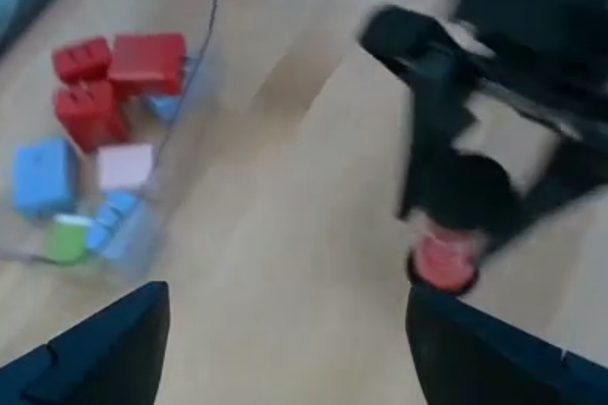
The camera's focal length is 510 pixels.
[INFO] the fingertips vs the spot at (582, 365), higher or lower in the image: higher
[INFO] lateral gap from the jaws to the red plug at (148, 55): 8.3 centimetres left
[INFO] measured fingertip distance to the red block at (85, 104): 32.5 centimetres
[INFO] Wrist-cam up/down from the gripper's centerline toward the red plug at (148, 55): up
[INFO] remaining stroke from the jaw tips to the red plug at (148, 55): 32.6 centimetres
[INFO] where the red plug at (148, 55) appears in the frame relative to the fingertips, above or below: above
